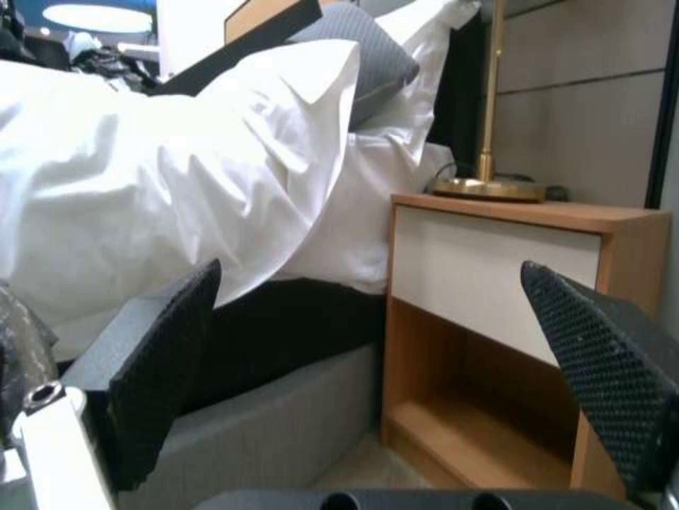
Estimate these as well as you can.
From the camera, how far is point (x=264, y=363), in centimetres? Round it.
62cm.

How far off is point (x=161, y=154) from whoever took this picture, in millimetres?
442mm.

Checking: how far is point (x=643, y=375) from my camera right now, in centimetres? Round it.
8cm.

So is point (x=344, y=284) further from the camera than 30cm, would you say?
Yep.

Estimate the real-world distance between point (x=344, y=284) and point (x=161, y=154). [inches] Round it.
16in.

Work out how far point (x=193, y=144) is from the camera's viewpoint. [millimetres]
463mm.

